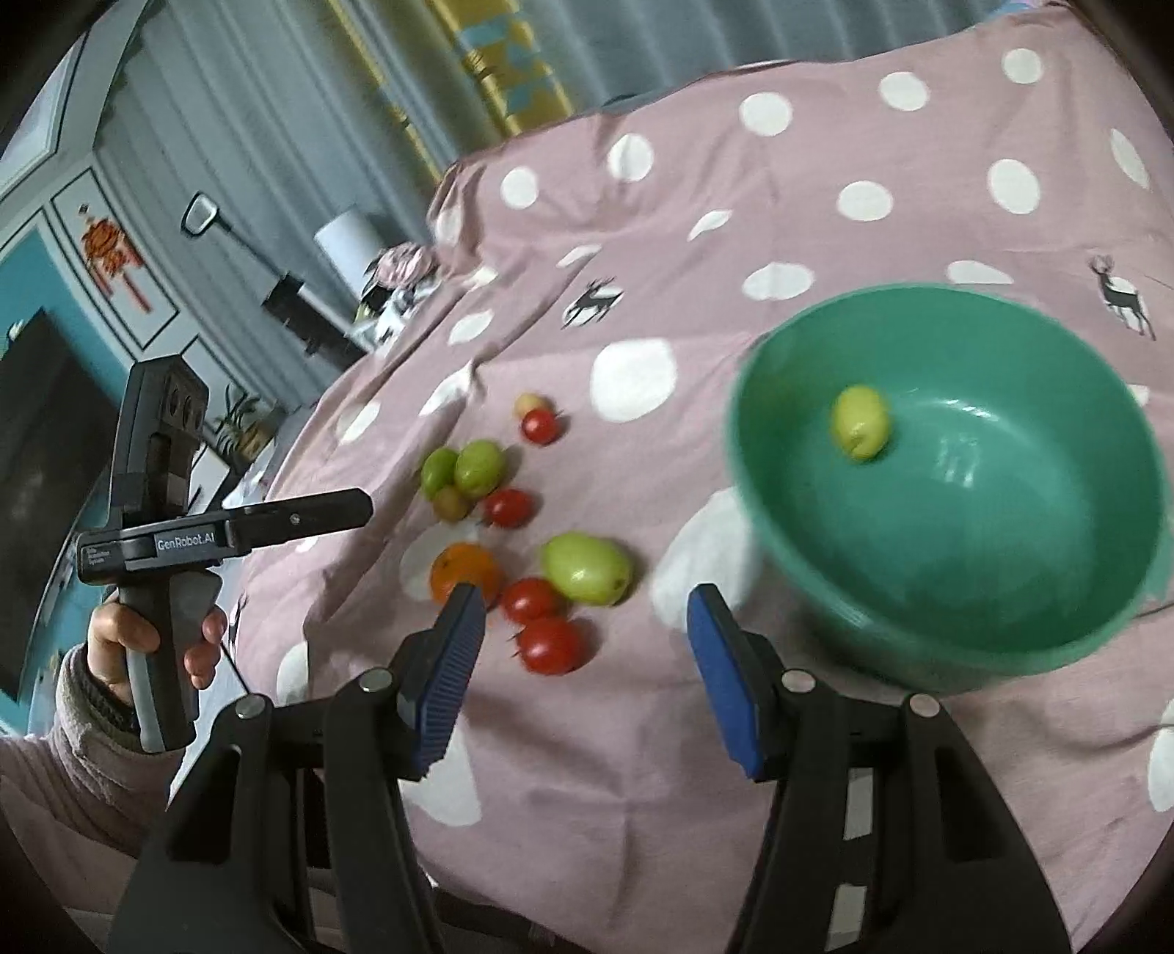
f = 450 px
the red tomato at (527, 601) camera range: 22.6 cm
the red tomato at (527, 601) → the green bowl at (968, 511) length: 23.7 cm
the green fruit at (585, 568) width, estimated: 3.3 cm
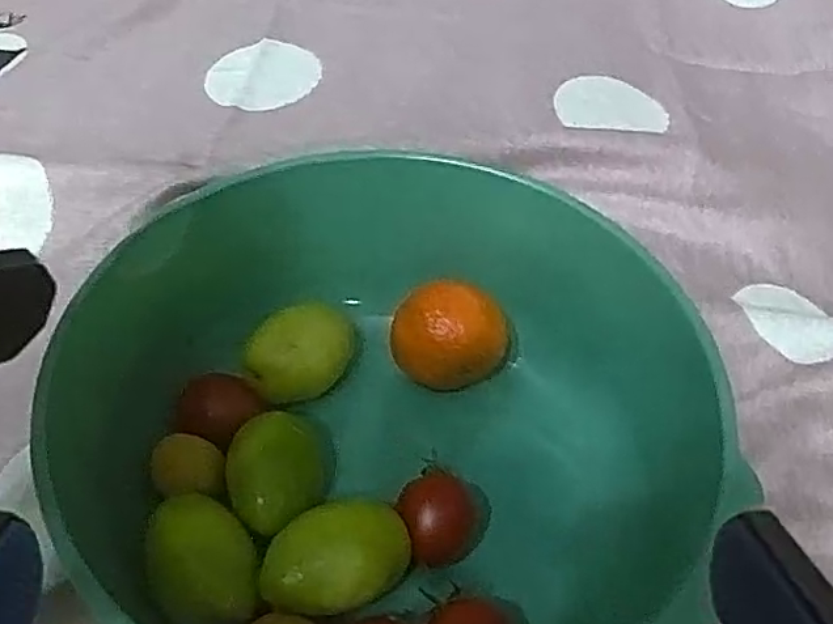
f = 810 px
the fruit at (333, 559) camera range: 23.2 cm
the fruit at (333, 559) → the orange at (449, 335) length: 9.7 cm
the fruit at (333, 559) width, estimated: 4.5 cm
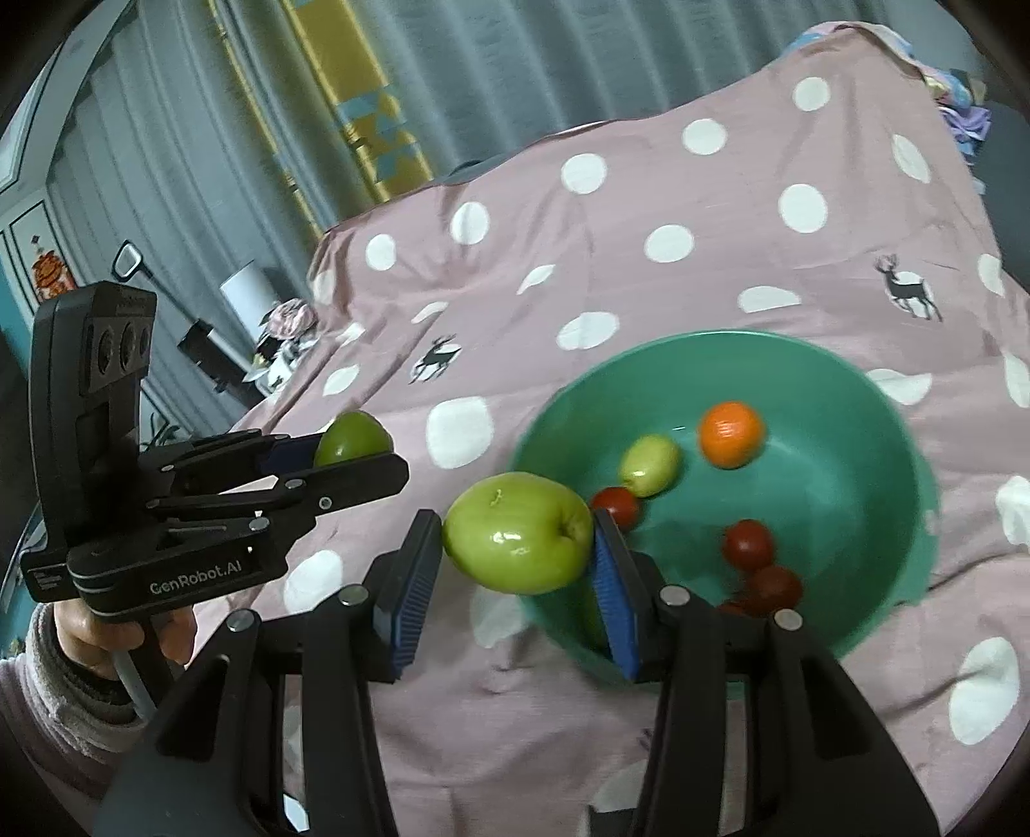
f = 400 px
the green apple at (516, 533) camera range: 9.8 cm
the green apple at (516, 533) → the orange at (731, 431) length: 17.6 cm
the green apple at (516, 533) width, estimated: 4.2 cm
